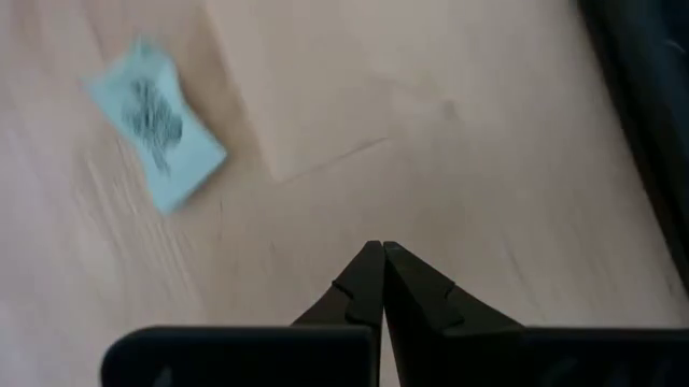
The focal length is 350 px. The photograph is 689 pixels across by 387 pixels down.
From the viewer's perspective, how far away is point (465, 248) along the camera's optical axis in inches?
4.48

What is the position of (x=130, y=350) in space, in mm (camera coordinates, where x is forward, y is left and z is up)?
(35, 22, -16)

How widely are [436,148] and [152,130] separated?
10.2 centimetres

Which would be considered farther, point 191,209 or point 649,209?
point 191,209

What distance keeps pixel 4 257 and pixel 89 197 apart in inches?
1.99

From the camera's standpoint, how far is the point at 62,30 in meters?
0.134

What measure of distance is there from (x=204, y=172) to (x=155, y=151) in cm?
2.3

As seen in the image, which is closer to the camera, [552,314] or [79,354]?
[552,314]

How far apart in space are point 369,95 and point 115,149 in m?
0.100

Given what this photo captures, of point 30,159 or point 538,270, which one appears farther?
point 30,159

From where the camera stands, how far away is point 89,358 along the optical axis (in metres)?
0.143

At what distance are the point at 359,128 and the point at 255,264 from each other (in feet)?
0.202

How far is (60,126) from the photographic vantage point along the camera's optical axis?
5.41 inches

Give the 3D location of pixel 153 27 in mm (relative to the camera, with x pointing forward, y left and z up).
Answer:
(128, 71, 62)

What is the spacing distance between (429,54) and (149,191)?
11.3cm

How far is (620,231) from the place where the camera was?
10.5 cm

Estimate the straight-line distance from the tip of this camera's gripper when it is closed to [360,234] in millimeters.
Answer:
13

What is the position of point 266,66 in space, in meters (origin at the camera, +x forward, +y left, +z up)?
(0.121, 0.028, 0.045)

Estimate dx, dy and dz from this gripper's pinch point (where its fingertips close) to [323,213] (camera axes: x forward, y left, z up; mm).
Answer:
(12, 18, 12)

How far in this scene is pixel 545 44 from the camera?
0.106 metres

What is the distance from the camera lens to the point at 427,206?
115mm

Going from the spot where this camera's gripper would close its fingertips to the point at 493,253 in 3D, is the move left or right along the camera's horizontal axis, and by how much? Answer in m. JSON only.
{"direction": "right", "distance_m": 0.037}

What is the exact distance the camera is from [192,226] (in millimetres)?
130

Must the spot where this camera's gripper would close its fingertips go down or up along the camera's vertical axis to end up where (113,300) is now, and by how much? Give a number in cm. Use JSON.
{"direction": "down", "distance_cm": 2.4}

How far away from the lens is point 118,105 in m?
0.129
